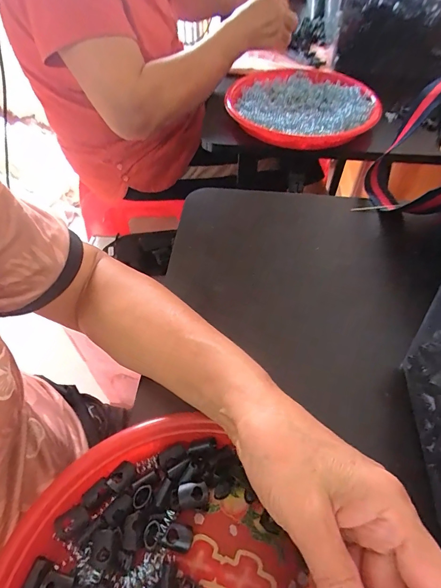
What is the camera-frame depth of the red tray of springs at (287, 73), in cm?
58.4
